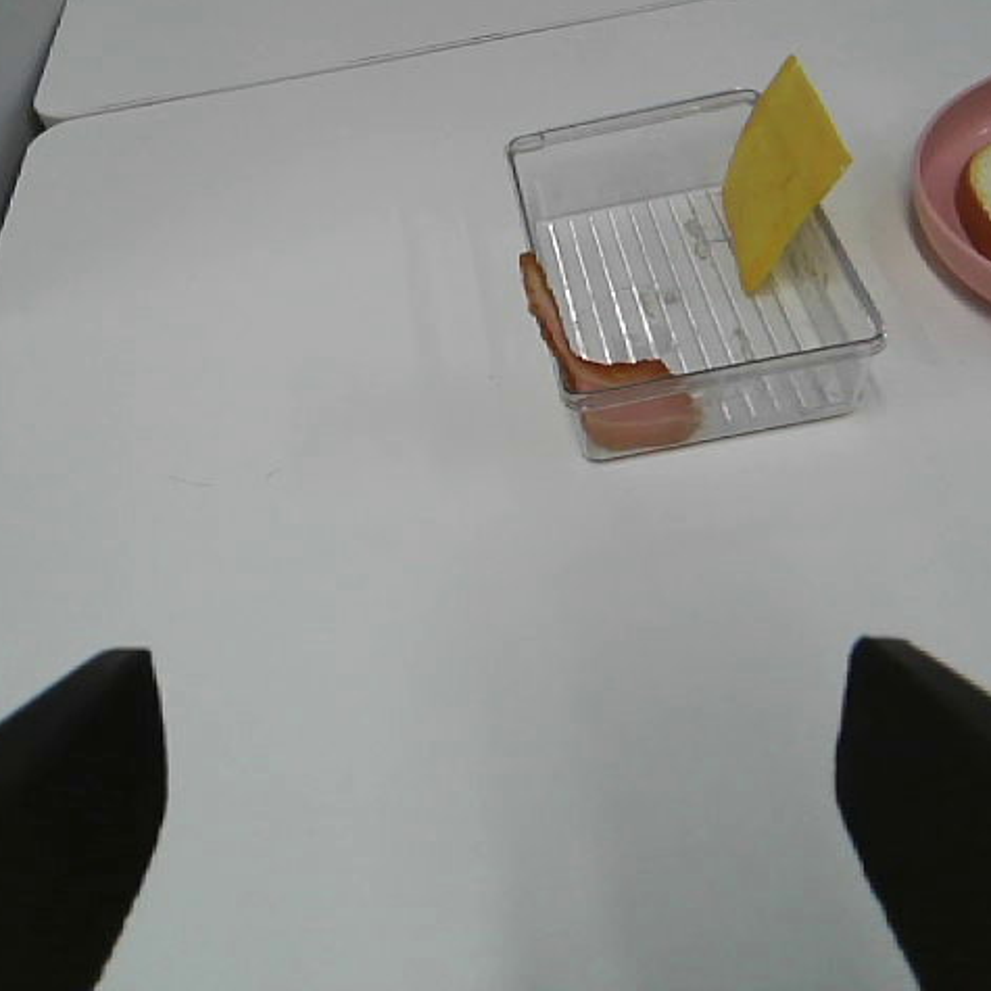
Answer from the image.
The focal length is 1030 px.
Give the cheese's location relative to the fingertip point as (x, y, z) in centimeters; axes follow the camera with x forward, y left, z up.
(36.2, -13.5, 16.3)
